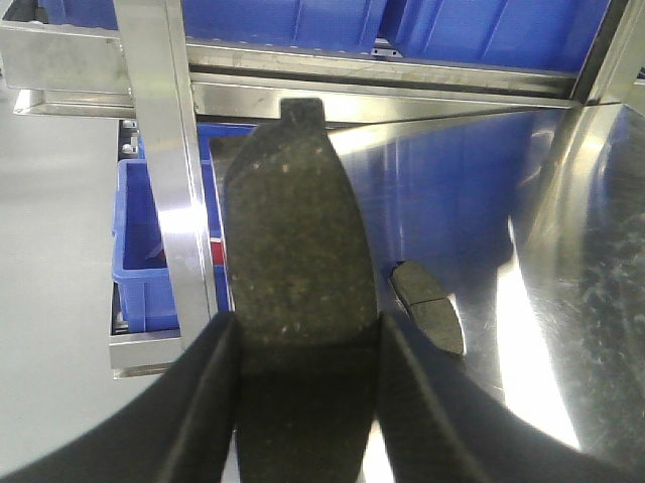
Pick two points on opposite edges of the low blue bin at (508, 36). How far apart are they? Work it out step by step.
True span ~ 29.9 cm
Edges: (385, 36), (594, 36)
Span in pixels = 594 - 385 = 209 px
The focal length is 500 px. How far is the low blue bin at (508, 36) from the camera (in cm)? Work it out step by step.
Depth = focal length * true span / span in pixels = 500 * 29.9 / 209 = 71.5 cm
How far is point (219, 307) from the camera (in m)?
0.72
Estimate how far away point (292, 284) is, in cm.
10.8
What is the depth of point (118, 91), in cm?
57.9
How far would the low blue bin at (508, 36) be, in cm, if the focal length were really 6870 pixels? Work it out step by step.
Depth = focal length * true span / span in pixels = 6870 * 29.9 / 209 = 982.8 cm
